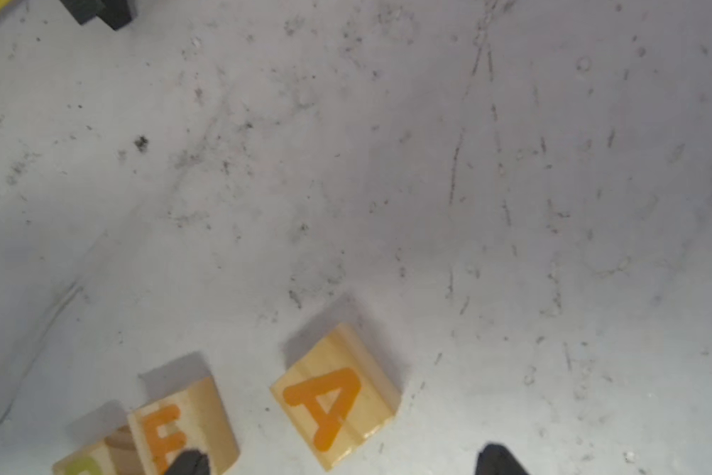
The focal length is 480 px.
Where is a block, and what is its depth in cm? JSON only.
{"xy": [338, 398], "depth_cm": 14.7}
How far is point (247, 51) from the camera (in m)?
0.172
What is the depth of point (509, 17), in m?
0.144
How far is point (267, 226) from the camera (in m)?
0.170
